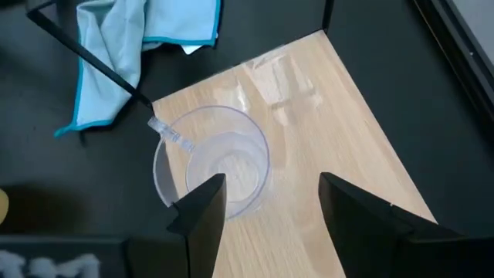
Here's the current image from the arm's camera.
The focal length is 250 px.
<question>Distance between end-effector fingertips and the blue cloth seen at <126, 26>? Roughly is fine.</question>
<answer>33 centimeters.</answer>
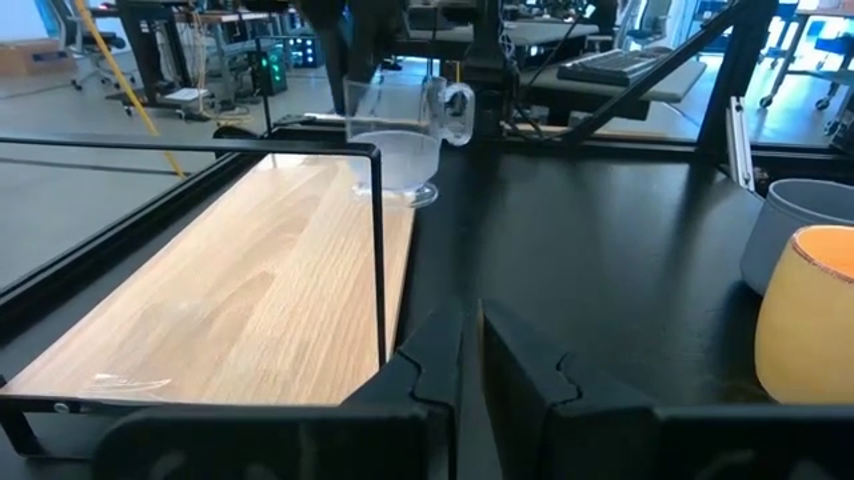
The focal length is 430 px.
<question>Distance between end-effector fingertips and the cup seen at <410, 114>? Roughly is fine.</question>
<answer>23 centimeters.</answer>
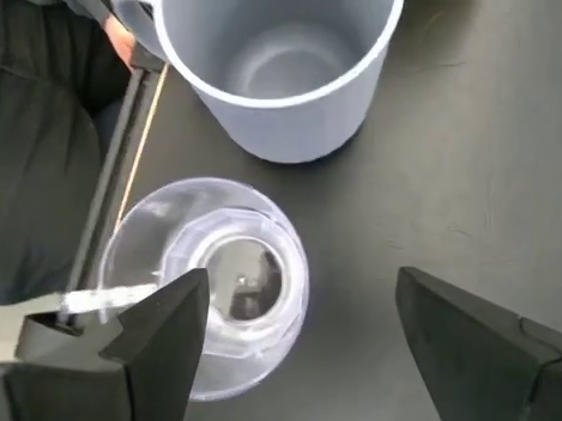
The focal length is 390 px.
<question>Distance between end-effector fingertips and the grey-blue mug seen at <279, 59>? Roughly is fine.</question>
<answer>17 centimeters.</answer>
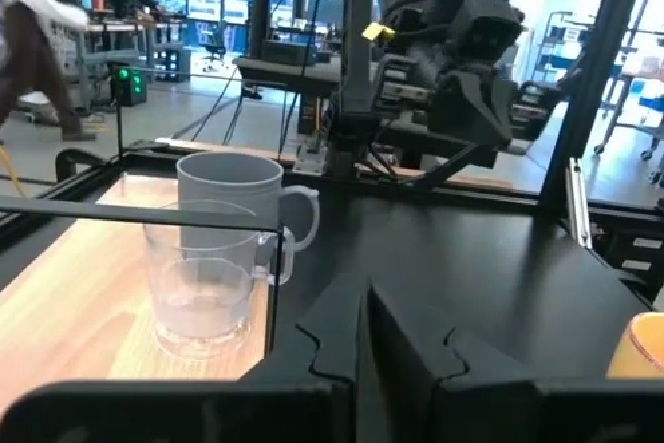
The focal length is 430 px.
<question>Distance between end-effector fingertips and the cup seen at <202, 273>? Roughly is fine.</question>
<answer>17 centimeters.</answer>
